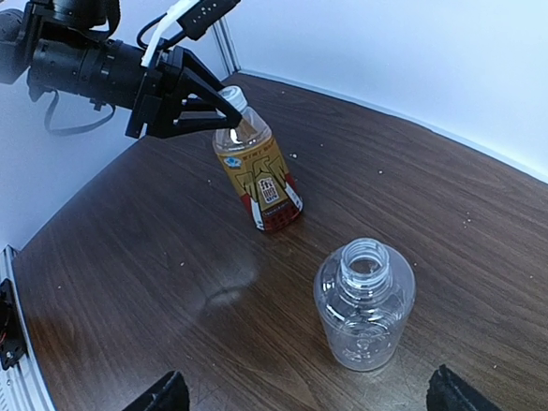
Prompt: With left and right reversed by mistake, which of the white cap at x=233, y=94 or the bottle at x=364, y=286 would be picked as 'the one on the left'?
Response: The bottle.

Prompt: Picture this frame reflected across its vertical center line. On which side of the white cap at x=233, y=94, left or right, does the bottle at x=364, y=286 land?
Response: Left.

Prompt: Is it correct to say that the bottle at x=364, y=286 sits nearer to the camera than the white cap at x=233, y=94?
Response: Yes.

